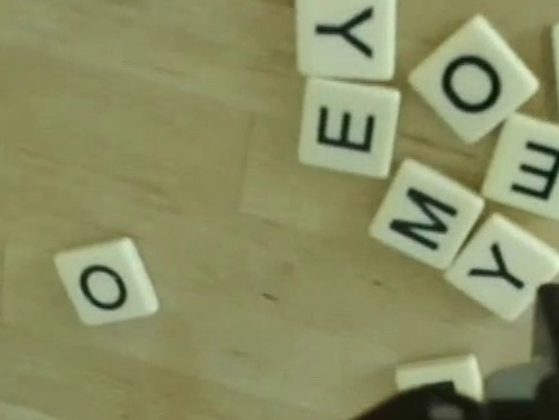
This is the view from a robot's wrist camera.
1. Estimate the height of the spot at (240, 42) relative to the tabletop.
approx. 0.0 centimetres
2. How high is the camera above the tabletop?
approx. 18.3 centimetres
